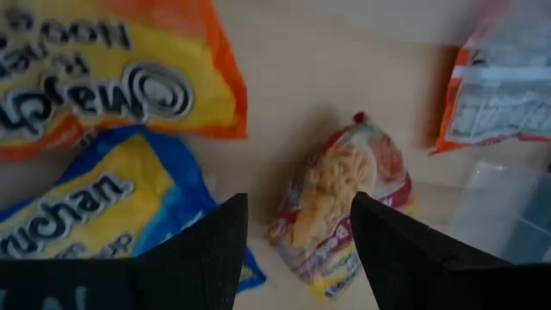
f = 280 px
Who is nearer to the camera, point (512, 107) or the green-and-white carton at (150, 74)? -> can't see any green-and-white carton
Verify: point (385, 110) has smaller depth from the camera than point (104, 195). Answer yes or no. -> no
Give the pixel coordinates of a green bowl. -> green bowl not visible
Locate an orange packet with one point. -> (112, 73)
